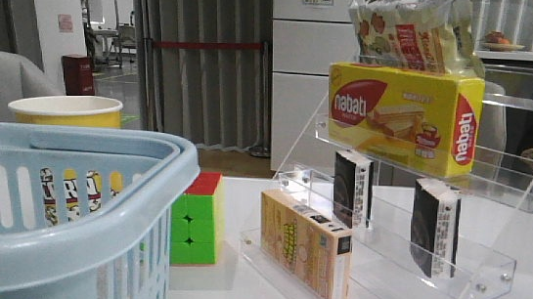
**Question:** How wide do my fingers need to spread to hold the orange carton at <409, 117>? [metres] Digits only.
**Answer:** 0.09

